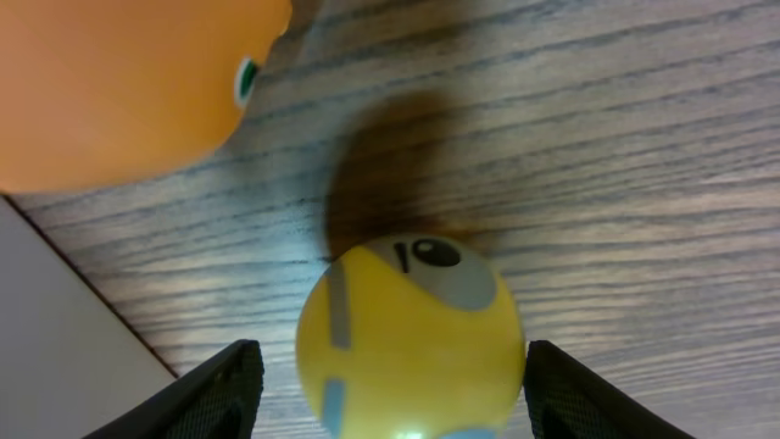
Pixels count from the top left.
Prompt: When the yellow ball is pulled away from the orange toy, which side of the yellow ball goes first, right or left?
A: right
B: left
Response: A

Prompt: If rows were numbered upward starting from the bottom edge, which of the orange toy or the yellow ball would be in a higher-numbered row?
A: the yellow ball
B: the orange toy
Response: B

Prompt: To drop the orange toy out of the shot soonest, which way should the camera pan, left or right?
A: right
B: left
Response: A

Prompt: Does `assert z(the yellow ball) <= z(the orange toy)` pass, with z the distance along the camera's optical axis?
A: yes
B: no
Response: B

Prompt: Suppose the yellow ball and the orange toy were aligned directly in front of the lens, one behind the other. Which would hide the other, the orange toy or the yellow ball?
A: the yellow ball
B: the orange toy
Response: B

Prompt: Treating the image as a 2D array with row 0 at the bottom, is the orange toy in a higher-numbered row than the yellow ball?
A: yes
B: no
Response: A

